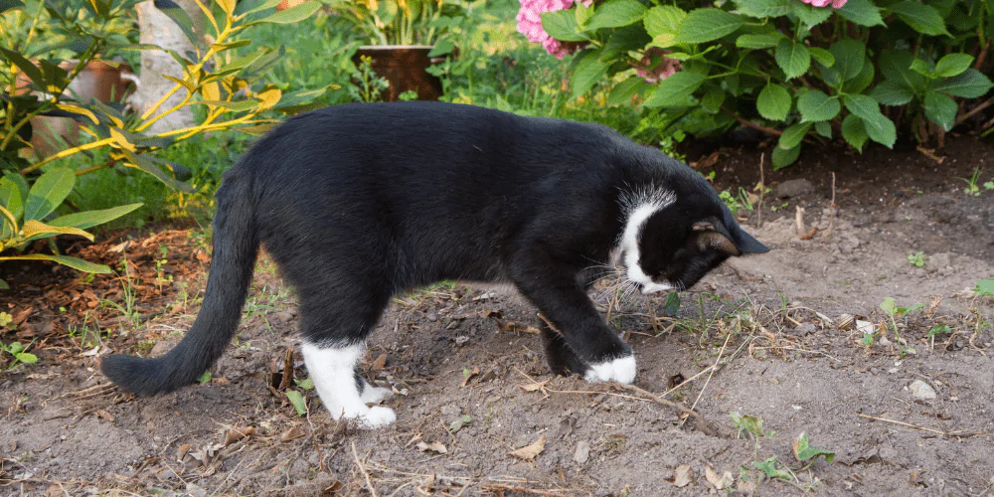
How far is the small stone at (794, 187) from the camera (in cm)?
412.1
